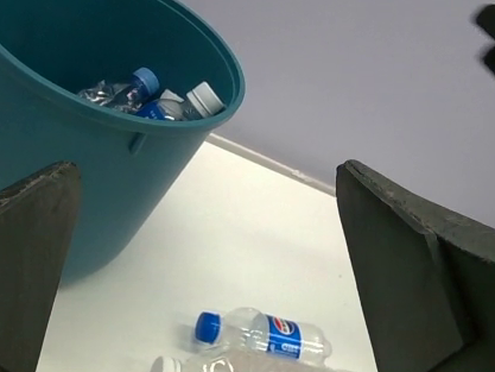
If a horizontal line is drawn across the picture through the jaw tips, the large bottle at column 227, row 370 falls below it.
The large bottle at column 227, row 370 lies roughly 413 mm from the fingertips.
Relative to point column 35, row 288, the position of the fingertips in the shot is higher.
